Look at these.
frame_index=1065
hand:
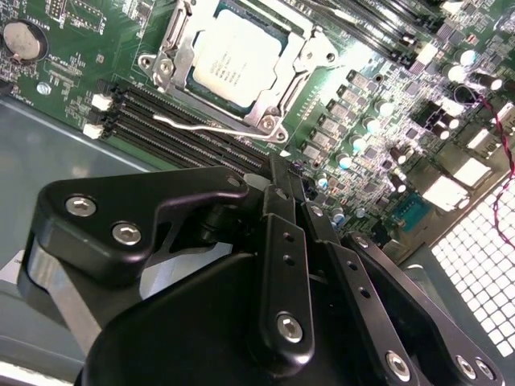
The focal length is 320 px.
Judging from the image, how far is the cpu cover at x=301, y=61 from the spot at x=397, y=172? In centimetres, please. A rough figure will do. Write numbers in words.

ten centimetres

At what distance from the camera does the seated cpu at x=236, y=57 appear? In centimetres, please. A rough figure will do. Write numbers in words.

eighteen centimetres

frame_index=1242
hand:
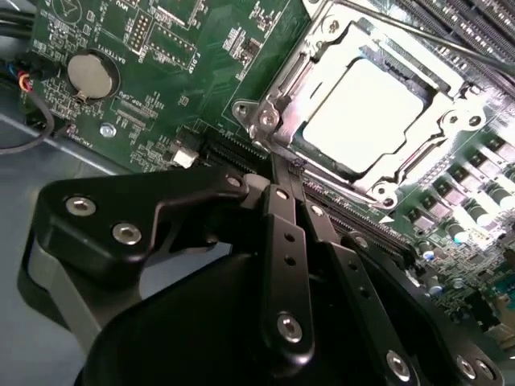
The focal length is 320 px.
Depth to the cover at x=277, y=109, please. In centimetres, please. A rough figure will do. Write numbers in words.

fifteen centimetres

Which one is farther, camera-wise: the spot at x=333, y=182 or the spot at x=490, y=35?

the spot at x=333, y=182

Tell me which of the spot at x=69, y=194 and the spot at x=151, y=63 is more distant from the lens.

the spot at x=151, y=63

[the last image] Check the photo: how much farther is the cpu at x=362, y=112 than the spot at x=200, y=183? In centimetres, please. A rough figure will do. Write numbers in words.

four centimetres

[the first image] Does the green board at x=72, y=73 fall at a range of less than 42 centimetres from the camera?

yes

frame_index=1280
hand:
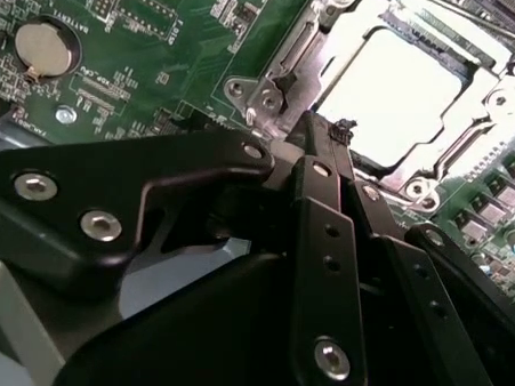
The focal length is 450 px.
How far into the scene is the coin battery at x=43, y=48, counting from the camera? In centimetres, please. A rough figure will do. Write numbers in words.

sixteen centimetres

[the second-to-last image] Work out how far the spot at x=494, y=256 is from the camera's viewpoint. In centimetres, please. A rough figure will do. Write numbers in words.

nineteen centimetres

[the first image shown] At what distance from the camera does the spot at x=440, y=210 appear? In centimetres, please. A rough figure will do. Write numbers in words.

twenty-one centimetres

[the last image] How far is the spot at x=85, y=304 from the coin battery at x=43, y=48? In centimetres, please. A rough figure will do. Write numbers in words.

twelve centimetres

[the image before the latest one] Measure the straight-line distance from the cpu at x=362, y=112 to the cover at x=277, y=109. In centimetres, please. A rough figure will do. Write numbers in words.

four centimetres

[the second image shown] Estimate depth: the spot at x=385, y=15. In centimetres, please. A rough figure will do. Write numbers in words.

twelve centimetres

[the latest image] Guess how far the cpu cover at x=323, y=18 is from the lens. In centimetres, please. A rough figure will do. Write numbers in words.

fifteen centimetres

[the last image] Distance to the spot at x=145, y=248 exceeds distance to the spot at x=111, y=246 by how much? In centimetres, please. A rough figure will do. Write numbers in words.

two centimetres

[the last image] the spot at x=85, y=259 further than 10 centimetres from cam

no

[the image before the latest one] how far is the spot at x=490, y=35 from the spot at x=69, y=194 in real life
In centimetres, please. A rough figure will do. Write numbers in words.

sixteen centimetres

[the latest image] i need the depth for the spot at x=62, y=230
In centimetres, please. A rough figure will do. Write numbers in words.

seven centimetres

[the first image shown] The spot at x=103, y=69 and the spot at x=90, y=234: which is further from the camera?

the spot at x=103, y=69

